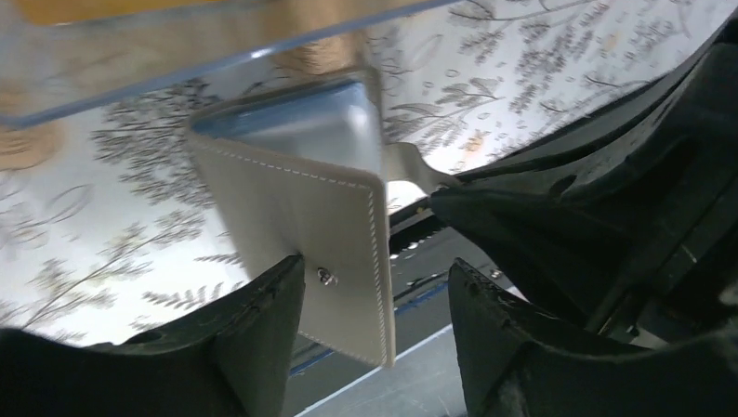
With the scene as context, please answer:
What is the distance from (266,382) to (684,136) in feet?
0.34

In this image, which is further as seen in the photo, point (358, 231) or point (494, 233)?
point (494, 233)

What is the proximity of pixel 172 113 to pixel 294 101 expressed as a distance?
0.04 meters

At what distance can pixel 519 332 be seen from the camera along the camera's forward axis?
7.6 cm

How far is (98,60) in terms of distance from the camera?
4.93 inches

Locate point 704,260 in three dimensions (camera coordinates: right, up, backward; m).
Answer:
(0.070, -0.011, -0.081)

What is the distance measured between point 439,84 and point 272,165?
3.88 inches

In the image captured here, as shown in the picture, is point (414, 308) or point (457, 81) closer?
point (457, 81)

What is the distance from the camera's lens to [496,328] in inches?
3.31

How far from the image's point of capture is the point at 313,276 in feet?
0.51

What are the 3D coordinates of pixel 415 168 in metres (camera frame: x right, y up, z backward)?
(0.023, 0.019, -0.194)

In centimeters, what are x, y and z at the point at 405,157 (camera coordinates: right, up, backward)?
(1.8, 2.5, -19.6)

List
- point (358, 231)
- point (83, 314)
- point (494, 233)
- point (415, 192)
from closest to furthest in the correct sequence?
1. point (358, 231)
2. point (494, 233)
3. point (83, 314)
4. point (415, 192)

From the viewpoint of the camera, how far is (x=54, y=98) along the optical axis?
0.413ft

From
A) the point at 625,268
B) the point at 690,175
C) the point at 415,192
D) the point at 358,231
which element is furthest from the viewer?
the point at 415,192

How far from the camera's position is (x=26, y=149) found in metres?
0.13

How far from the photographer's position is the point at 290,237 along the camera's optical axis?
14.9 centimetres

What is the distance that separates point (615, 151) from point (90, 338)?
0.727 feet

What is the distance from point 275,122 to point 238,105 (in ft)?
0.05

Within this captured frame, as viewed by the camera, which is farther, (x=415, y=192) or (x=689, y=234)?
(x=415, y=192)

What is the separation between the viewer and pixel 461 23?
0.570 ft

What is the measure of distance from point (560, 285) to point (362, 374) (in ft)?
0.76

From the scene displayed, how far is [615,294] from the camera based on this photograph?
102 millimetres
